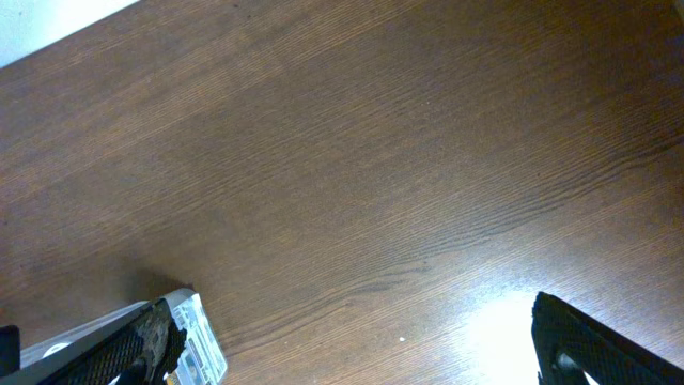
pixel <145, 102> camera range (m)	0.398
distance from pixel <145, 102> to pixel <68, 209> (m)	0.153
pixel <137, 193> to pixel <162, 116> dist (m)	0.094
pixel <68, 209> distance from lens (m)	0.399
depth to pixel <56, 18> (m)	0.379
